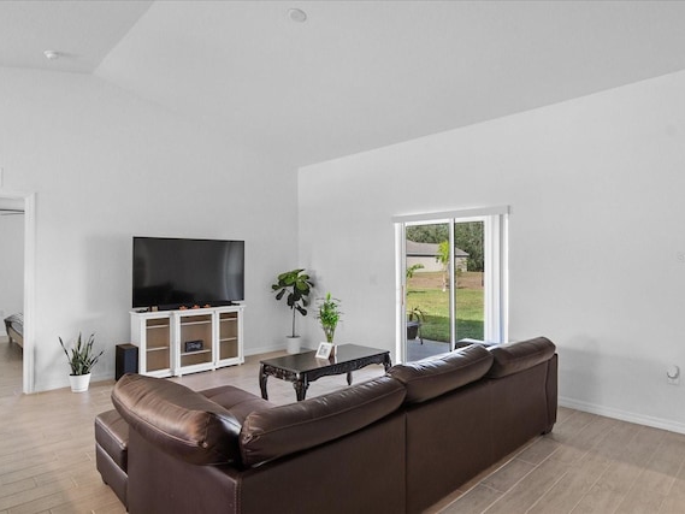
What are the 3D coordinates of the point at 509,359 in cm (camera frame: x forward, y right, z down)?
(296, 109, 67)

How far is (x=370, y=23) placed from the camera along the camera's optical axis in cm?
366

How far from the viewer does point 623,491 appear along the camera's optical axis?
272 cm

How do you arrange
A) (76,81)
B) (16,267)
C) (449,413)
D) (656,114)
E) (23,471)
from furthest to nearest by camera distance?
(16,267) → (76,81) → (656,114) → (23,471) → (449,413)

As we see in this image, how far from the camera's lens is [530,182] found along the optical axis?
15.1ft

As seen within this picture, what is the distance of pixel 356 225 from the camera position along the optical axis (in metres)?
6.50

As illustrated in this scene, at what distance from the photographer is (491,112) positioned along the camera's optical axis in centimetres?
476

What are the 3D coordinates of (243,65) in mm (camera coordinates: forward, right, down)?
(4624, -1015, -1966)

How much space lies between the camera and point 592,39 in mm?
3405

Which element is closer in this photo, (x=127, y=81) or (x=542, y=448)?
(x=542, y=448)

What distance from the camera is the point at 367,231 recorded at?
635cm

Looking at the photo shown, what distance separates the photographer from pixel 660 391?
12.4ft

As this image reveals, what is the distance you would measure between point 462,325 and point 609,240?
194 centimetres

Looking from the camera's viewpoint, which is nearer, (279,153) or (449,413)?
(449,413)

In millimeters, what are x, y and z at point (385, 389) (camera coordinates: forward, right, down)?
(2149, 206, 631)

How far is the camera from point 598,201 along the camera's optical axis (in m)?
4.13

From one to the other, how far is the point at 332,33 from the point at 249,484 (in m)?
3.57

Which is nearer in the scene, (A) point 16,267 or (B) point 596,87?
(B) point 596,87

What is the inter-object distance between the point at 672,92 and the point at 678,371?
2.30 m

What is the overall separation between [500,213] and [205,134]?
4.11 m

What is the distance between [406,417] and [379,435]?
22cm

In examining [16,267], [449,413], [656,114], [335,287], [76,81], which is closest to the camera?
[449,413]

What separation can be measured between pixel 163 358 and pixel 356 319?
2609 mm
